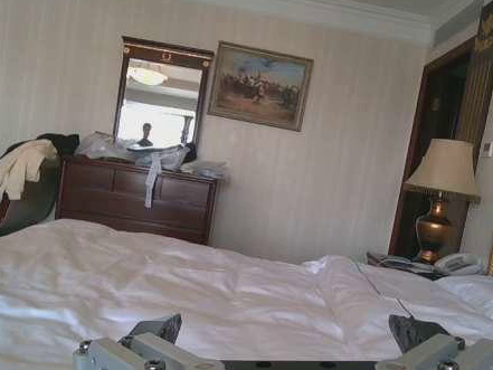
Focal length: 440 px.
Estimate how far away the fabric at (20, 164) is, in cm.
313.6
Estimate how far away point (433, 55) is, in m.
3.631
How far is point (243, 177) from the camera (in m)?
3.823
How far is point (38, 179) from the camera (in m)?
3.028
